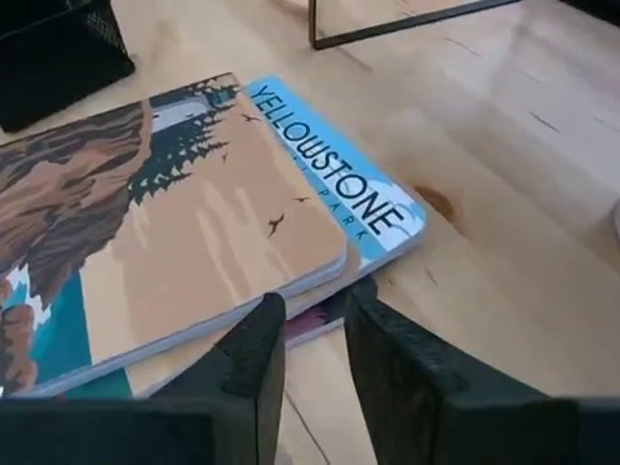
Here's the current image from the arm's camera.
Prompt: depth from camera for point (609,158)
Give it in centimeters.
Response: Around 24.9 cm

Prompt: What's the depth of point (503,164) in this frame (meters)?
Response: Around 0.246 m

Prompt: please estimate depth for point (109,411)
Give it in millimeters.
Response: Around 33 mm

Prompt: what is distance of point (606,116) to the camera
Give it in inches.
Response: Around 10.6 in

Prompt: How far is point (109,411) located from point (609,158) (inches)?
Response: Around 11.4 in

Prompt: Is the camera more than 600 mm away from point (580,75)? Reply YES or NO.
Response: NO

